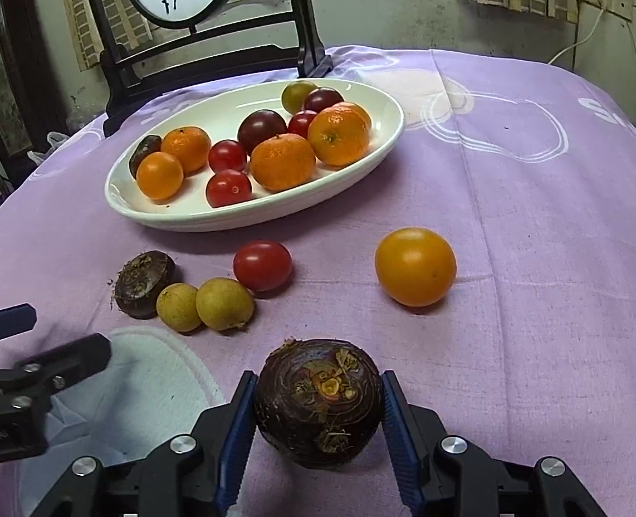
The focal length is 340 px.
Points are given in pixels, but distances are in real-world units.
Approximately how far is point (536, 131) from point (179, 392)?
351 mm

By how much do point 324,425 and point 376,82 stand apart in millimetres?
393

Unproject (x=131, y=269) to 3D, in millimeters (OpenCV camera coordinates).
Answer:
(-111, 5, 184)

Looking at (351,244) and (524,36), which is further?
(524,36)

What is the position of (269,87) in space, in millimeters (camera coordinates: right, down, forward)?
(-56, -198, 359)

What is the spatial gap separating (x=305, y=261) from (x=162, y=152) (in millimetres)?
150

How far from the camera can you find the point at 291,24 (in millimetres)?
911

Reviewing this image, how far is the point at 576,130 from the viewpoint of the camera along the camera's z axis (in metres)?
0.26

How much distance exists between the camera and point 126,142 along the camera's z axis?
397 millimetres

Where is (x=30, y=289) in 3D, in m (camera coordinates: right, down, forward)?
(-0.257, 0.019, 0.226)

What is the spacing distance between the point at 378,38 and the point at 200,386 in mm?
1078

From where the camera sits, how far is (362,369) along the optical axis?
0.351ft

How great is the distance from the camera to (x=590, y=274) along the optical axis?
0.15 m

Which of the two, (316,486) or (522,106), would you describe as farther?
(522,106)

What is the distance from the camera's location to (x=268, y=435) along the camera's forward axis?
0.327 ft

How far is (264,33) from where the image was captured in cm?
94.4

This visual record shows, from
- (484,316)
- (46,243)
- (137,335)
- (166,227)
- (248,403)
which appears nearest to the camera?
(248,403)

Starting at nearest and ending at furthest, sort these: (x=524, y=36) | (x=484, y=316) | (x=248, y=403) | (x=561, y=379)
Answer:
(x=248, y=403)
(x=561, y=379)
(x=484, y=316)
(x=524, y=36)

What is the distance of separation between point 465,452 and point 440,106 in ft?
1.06

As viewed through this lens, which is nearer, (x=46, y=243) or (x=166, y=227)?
(x=166, y=227)

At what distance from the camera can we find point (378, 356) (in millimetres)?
149

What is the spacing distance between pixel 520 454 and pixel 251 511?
0.11 meters

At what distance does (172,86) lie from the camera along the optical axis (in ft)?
1.57
